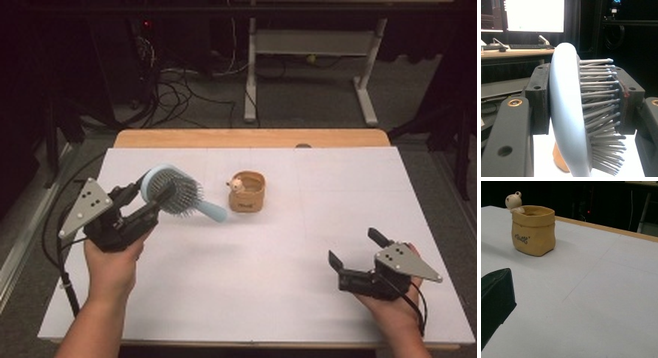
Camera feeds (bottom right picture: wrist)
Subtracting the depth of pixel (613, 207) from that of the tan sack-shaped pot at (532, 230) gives -135.7 centimetres.
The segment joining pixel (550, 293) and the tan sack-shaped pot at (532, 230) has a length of 12.1 centimetres.
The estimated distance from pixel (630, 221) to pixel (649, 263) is 147.7 centimetres.
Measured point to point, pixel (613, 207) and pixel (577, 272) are 157.9 centimetres apart.
